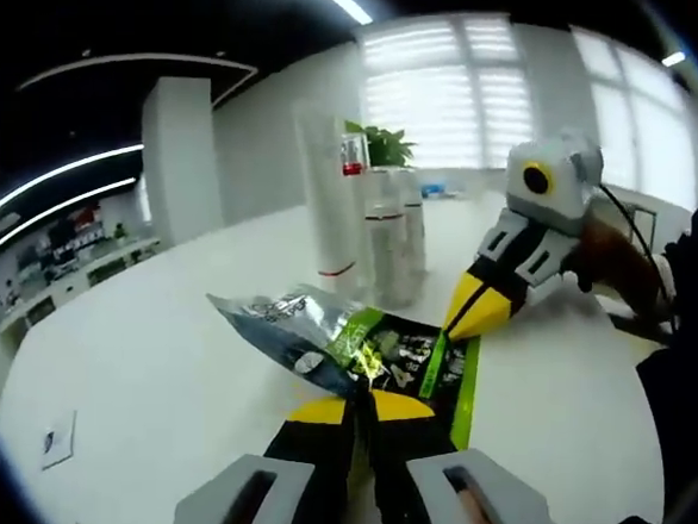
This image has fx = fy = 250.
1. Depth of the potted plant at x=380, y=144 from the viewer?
Roughly 90.2 cm.
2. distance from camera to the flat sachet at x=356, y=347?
Roughly 13.9 cm.
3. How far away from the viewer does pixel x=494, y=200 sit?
Roughly 88.3 cm.
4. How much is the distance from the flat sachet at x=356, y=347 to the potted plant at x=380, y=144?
Roughly 92.3 cm.
